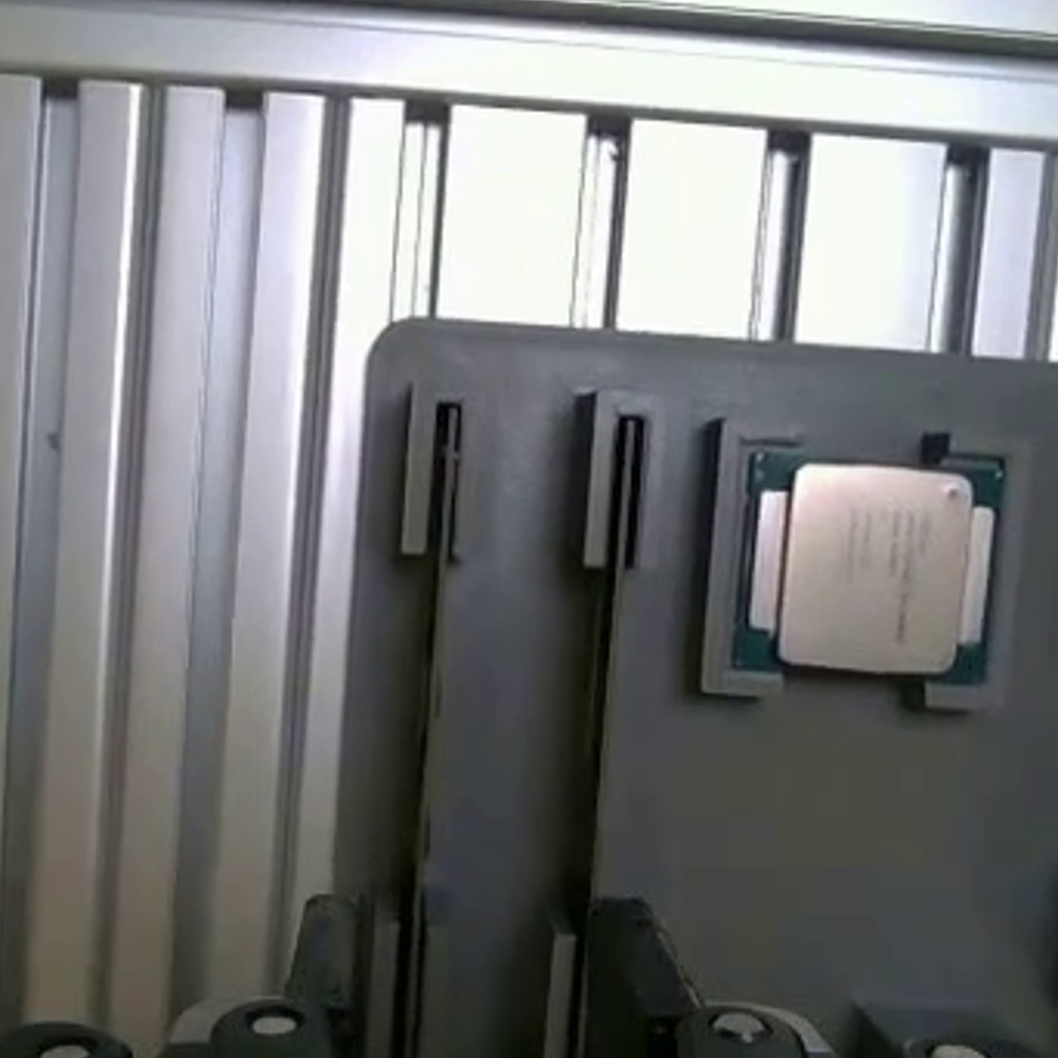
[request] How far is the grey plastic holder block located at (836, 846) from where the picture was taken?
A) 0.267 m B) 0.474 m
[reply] A) 0.267 m
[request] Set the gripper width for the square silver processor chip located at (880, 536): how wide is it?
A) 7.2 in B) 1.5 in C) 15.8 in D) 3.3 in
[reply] B) 1.5 in
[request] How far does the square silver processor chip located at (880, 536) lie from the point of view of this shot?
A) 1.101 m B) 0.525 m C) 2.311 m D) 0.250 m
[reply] D) 0.250 m
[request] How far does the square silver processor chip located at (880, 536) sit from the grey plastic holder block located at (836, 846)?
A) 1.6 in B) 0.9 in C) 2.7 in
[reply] C) 2.7 in
